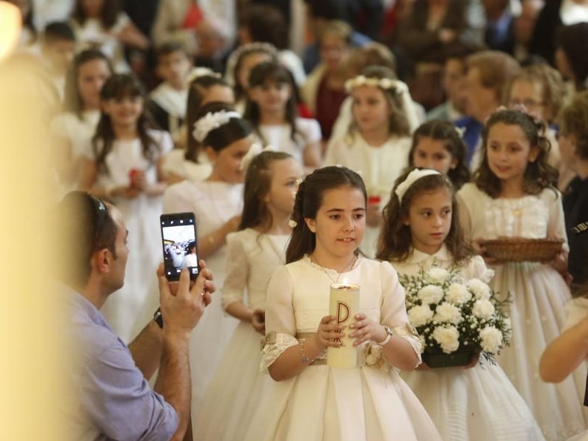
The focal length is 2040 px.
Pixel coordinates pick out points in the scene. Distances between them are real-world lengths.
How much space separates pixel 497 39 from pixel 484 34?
5.1 inches

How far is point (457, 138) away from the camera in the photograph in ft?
39.2

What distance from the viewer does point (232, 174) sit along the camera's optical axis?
1195 centimetres

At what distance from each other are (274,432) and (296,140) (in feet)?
24.3

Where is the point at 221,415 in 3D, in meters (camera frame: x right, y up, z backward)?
(-0.35, -0.95, -9.92)

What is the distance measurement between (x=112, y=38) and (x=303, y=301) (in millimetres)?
13406

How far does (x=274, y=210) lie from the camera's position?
10.5 metres

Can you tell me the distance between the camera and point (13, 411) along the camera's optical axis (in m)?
3.84

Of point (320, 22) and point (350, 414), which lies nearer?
point (350, 414)

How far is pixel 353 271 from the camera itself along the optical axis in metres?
8.28

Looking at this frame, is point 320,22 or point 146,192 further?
point 320,22

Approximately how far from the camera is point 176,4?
21.8 metres

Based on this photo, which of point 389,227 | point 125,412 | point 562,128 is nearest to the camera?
point 125,412

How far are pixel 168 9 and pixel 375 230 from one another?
29.0ft

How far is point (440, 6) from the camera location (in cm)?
1993

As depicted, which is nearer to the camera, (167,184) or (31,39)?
(167,184)

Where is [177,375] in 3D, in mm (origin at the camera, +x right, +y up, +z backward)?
(-430, -571, -7512)

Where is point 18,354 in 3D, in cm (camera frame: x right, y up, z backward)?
(-52, -25, -384)

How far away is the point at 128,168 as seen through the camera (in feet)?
49.1

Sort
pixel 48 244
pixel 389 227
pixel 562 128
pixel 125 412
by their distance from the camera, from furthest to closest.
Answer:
pixel 562 128
pixel 389 227
pixel 125 412
pixel 48 244

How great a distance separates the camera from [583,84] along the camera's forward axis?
1480 centimetres

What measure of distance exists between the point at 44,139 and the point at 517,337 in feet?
20.5

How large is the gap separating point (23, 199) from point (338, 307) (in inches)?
145
